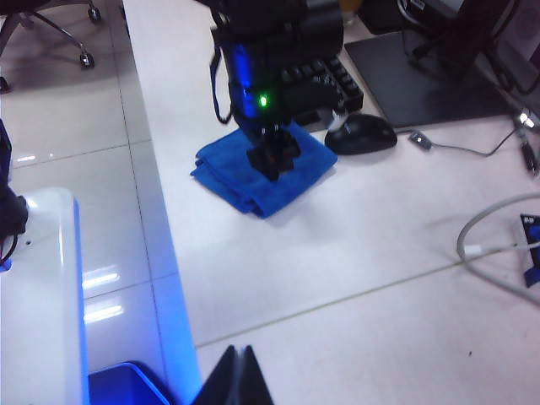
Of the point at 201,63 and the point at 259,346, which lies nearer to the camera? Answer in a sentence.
Of the point at 201,63 and the point at 259,346, the shallower in depth is the point at 259,346.
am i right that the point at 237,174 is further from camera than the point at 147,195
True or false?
False.
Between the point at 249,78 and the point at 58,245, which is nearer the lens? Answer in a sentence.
Out of the point at 58,245 and the point at 249,78, closest to the camera is the point at 249,78.
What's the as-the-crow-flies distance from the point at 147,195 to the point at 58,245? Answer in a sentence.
A straight line from the point at 147,195 to the point at 58,245 would be 1.067 m long.
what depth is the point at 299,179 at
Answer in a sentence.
The photo places the point at 299,179 at a depth of 0.538 m.
